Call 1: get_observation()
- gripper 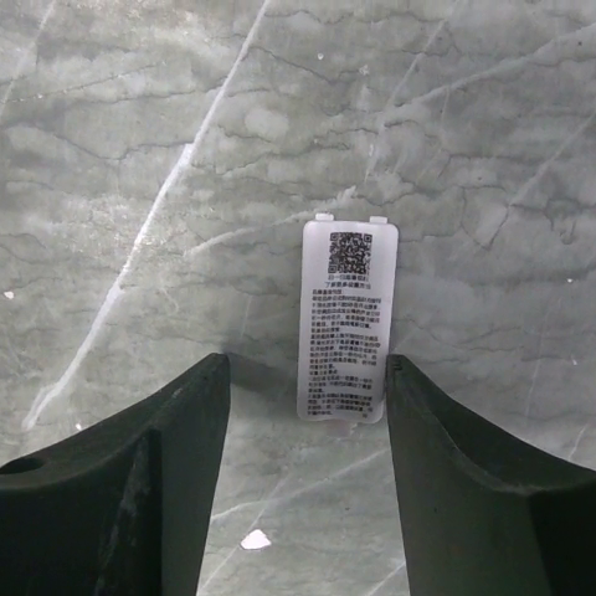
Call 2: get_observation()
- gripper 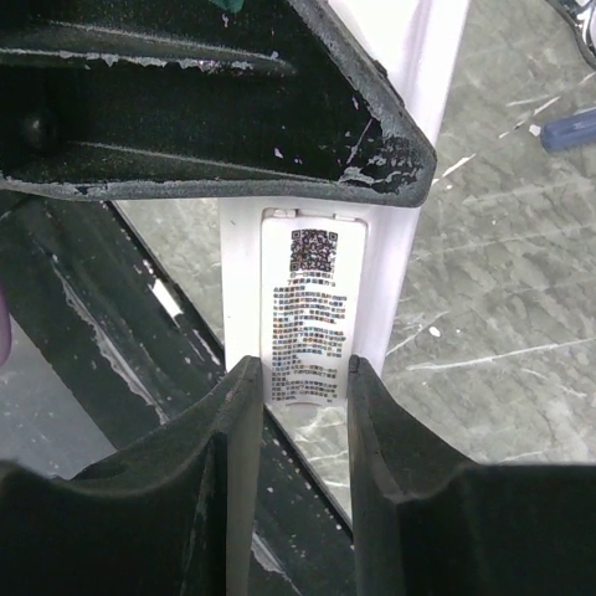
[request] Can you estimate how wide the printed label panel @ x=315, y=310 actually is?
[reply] 2.4 cm
